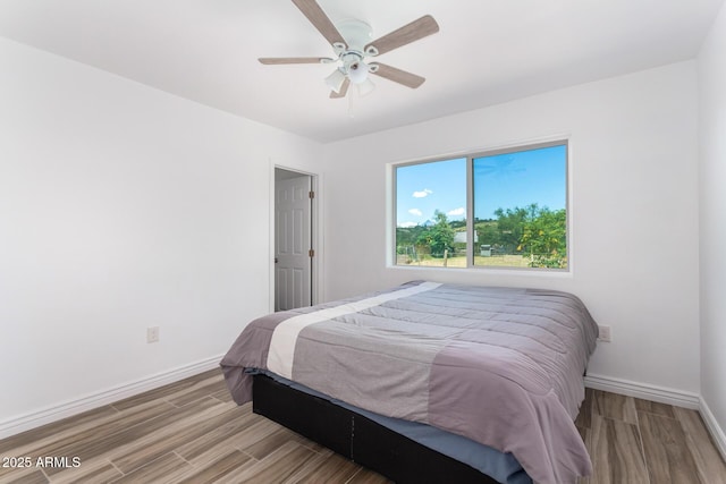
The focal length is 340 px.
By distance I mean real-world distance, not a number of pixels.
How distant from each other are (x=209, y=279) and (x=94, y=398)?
1.17 metres

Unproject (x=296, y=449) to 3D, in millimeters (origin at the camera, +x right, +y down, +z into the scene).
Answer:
(-364, 1139, 1864)

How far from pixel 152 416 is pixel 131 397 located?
451mm

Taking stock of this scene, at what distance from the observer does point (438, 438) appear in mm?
1328

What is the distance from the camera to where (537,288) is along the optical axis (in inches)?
113

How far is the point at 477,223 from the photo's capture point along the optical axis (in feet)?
11.0

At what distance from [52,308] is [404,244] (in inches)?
120

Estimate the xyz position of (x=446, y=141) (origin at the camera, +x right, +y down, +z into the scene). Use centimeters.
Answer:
(84, -101, 341)

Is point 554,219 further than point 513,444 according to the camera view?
Yes

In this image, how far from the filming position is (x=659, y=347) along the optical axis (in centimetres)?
242

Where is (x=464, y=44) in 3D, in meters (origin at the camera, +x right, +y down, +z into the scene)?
(0.63, -1.23, 2.12)

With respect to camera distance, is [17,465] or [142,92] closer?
[17,465]

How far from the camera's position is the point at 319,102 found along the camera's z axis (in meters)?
3.02

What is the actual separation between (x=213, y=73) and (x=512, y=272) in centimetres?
291

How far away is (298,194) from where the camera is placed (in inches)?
176

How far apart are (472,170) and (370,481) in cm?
277

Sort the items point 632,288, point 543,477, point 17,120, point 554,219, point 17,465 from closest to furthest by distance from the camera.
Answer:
1. point 543,477
2. point 17,465
3. point 17,120
4. point 632,288
5. point 554,219

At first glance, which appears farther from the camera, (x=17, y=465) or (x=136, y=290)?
(x=136, y=290)

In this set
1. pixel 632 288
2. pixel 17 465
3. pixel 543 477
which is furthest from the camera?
pixel 632 288

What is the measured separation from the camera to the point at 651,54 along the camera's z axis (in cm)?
227

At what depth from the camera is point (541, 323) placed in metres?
1.81

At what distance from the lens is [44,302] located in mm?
2189

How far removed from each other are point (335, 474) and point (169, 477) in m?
0.80
